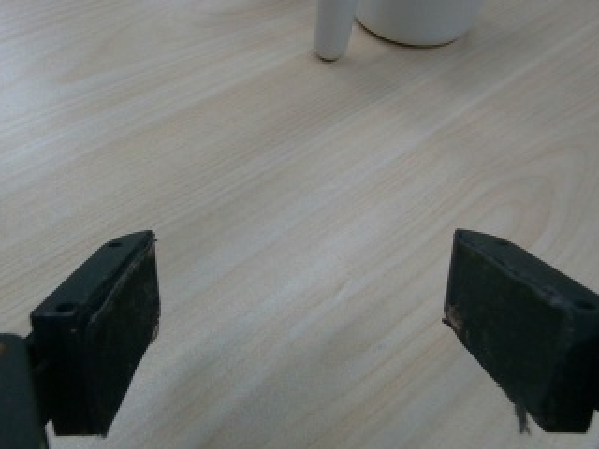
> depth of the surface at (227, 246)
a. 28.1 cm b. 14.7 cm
b
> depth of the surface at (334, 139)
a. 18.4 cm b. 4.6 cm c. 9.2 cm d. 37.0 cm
a
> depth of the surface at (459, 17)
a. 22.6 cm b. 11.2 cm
a
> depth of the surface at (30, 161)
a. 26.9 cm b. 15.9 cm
b
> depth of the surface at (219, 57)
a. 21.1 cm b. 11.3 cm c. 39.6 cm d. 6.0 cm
a
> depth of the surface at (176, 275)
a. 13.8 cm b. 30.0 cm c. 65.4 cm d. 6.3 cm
a
